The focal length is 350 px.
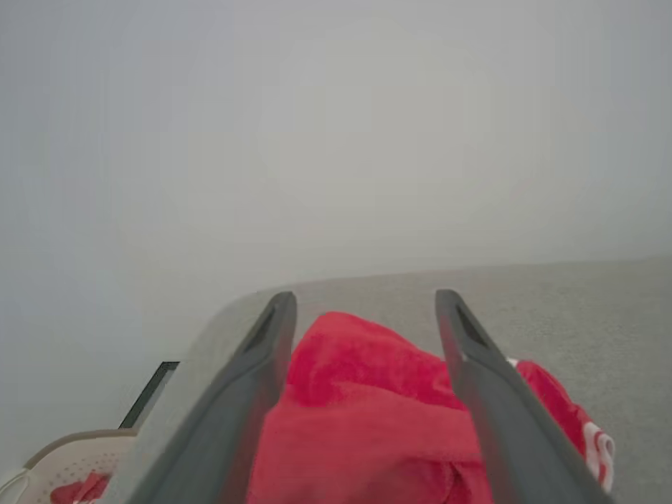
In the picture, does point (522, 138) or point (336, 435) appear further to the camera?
point (522, 138)

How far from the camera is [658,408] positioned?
0.231 metres

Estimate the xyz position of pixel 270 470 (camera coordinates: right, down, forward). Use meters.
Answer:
(-0.032, 0.108, 0.179)

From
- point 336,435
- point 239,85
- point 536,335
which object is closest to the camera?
point 336,435

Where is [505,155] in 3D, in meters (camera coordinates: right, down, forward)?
(0.224, -0.128, 0.445)

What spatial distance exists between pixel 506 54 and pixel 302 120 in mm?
261

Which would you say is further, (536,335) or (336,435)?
(536,335)

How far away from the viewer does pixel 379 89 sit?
0.427 m

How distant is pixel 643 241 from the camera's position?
1.549 ft

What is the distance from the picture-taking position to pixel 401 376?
0.219 meters

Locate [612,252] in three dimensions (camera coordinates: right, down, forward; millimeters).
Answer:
(416, 1, 489)

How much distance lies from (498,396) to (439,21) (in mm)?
438

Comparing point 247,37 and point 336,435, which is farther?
point 247,37

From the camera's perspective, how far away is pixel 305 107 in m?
0.449

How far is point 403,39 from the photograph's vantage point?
0.395 metres

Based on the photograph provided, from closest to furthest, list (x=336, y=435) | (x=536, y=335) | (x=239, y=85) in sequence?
(x=336, y=435), (x=536, y=335), (x=239, y=85)

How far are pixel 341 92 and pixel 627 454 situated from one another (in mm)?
442

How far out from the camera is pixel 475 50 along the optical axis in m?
0.389

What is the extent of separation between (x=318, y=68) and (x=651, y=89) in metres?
0.405

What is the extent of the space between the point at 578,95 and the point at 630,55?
0.068m

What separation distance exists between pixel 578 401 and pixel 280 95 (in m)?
0.447

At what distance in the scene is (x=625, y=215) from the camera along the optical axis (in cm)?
45.8

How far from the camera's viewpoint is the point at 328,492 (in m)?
0.164
